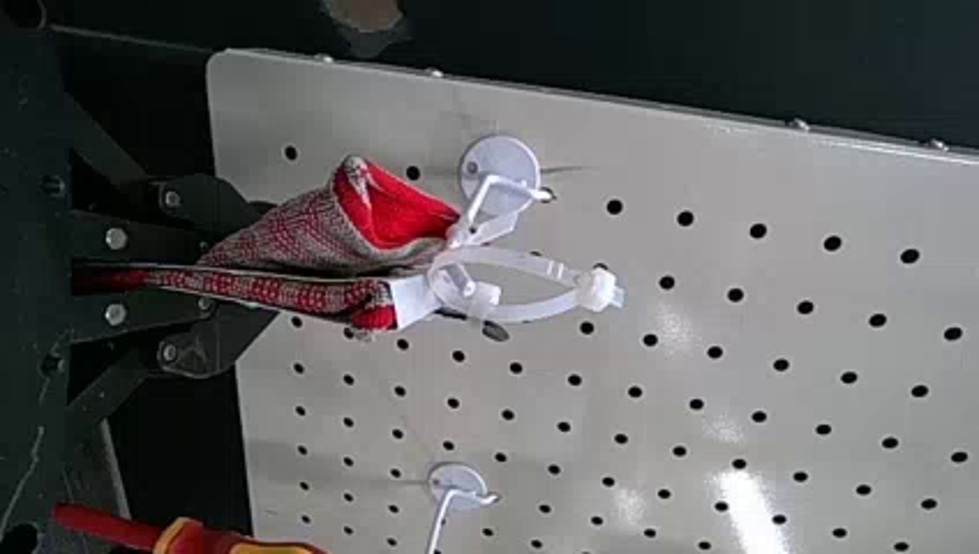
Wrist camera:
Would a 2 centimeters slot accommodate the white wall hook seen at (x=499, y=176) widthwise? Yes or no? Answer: No.
